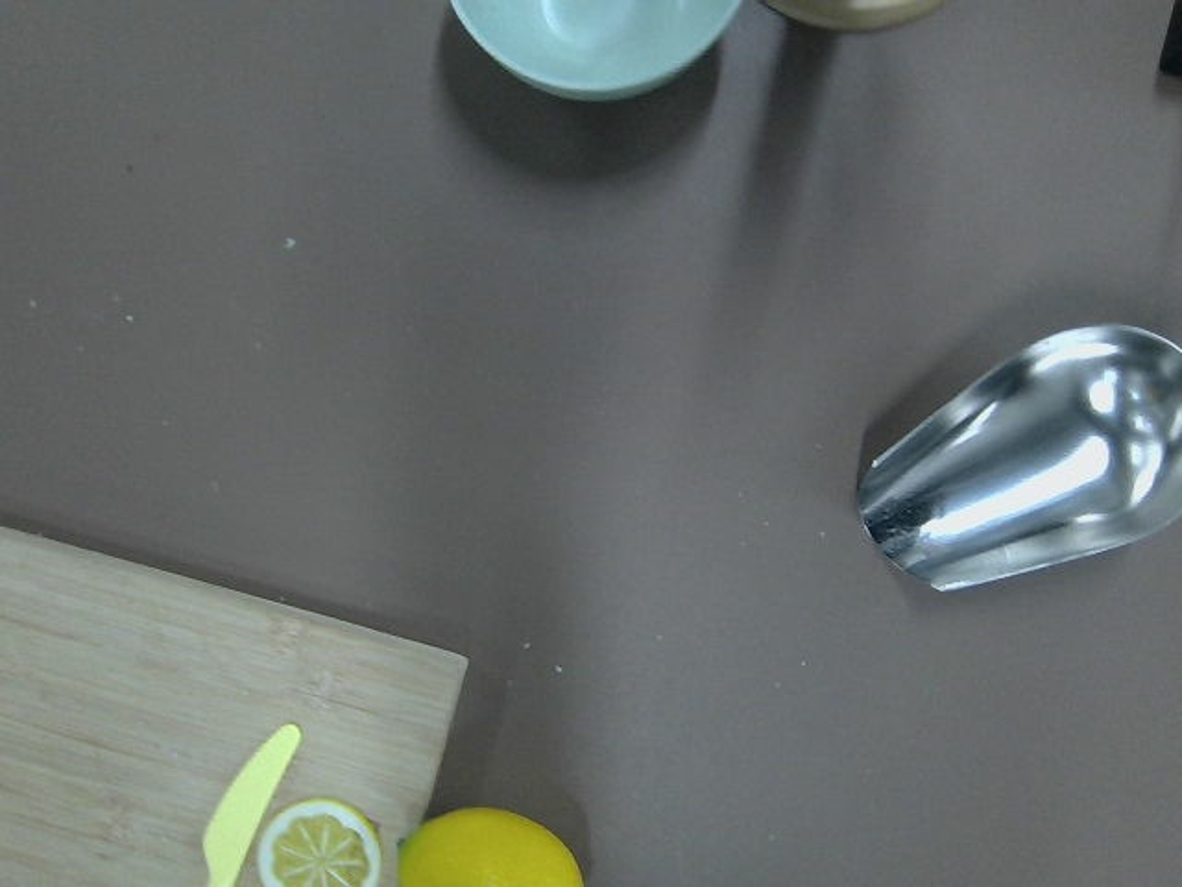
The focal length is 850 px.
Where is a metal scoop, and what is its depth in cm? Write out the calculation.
Pixel: (1048, 462)
Opposite edges: (1001, 365), (1058, 562)
Size in the image = sqrt((1058 - 1001)^2 + (562 - 365)^2) = 205 px
Real size: about 9.2 cm
Distance from the camera = focal length * real size / size in the image = 850 * 9.2 / 205 = 38.1 cm
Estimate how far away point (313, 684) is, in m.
0.40
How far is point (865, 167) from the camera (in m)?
0.40
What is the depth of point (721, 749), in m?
0.41
